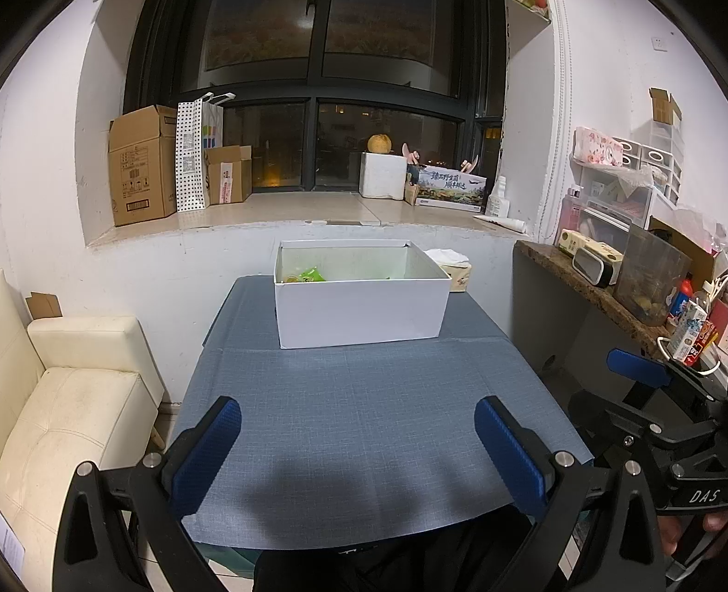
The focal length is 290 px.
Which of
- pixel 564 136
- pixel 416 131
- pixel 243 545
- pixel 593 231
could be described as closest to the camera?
pixel 243 545

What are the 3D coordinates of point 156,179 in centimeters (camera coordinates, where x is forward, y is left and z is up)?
(67.3, 65.5, 38.7)

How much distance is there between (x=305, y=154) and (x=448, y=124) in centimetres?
68.4

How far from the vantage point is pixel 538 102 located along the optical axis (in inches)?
26.96

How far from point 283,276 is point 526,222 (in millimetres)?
824

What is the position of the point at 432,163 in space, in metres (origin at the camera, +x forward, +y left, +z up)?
(1.218, -0.324, 0.630)

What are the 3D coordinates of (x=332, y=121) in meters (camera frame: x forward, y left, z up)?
(1.049, 0.132, 0.752)

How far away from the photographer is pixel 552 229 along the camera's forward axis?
0.833 m

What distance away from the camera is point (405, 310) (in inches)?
18.16

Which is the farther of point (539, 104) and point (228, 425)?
point (539, 104)

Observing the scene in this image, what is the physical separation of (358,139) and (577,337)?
4.720ft

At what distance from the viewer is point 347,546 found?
0.196 metres

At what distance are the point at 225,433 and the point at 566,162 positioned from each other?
1102mm

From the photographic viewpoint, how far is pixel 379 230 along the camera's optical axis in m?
0.736

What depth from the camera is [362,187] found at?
107.5cm

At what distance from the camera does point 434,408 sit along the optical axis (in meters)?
0.363

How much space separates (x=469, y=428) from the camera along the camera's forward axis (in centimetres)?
33.4

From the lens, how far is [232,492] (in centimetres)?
22.6

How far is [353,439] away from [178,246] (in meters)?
0.655

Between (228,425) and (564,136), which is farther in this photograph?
(564,136)

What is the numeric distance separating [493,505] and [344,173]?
124.7cm

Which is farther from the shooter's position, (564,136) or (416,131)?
(416,131)

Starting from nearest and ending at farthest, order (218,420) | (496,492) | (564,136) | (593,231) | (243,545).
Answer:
(218,420) < (243,545) < (496,492) < (564,136) < (593,231)
